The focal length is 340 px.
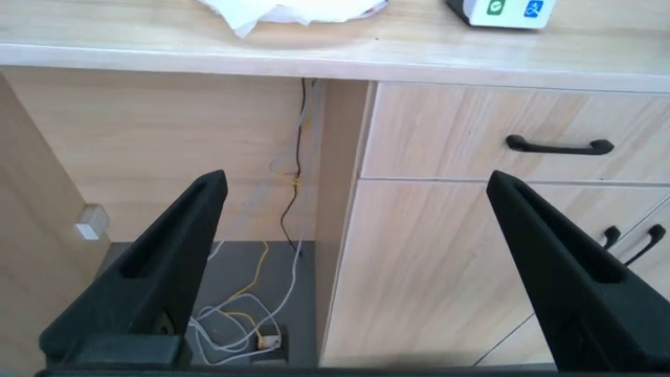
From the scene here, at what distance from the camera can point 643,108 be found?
39.4 cm

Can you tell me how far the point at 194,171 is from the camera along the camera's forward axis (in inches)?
41.70

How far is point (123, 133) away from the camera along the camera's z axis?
3.122 feet

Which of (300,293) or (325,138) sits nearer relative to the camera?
(325,138)

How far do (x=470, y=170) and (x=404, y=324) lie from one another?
45.7 cm

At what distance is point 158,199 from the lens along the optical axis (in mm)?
1141

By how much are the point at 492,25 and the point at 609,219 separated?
0.359 meters

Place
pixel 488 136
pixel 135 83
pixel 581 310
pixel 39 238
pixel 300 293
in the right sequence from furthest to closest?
pixel 300 293
pixel 39 238
pixel 135 83
pixel 488 136
pixel 581 310

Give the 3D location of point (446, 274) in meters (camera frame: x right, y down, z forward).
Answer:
(0.201, 0.143, 0.632)

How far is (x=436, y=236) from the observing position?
542 millimetres

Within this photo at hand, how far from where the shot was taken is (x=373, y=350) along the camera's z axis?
87.3 centimetres

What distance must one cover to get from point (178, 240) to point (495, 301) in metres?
0.758

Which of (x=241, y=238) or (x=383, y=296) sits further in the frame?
(x=241, y=238)

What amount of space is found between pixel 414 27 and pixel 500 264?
1.404 feet

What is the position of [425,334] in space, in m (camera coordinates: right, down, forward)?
(0.212, 0.325, 0.822)

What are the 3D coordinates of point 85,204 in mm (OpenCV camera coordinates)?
(-789, 30, 1115)

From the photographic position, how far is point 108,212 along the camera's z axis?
1.172 meters

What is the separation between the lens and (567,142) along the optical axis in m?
0.421

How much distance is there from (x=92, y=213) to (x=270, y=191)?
0.561m

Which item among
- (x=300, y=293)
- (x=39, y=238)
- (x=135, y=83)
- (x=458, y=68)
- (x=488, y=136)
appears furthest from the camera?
(x=300, y=293)

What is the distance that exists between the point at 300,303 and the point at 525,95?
0.994 m

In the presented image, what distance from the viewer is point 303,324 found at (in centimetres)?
114.7

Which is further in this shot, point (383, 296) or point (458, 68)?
point (383, 296)
